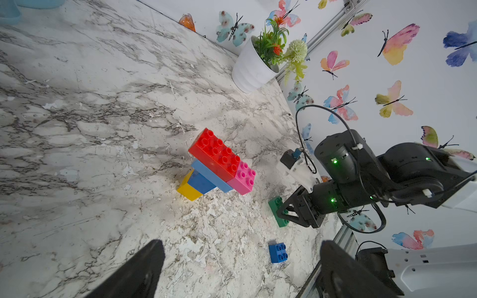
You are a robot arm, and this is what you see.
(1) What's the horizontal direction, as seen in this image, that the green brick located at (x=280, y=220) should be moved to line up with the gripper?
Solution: left
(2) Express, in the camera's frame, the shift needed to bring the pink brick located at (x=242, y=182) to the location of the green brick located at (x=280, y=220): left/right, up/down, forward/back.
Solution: right: 95mm, down: 117mm, forward: 180mm
